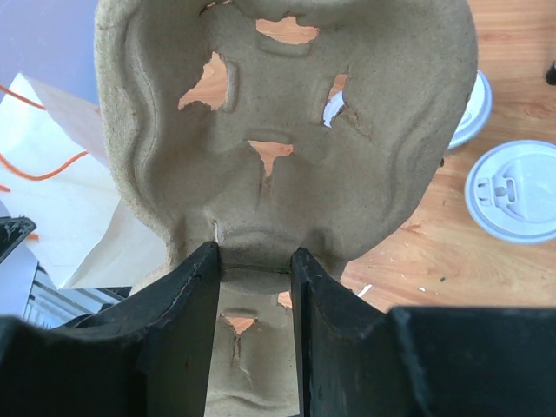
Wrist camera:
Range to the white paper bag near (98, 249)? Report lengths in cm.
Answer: 30.4 cm
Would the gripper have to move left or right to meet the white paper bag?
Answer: Left
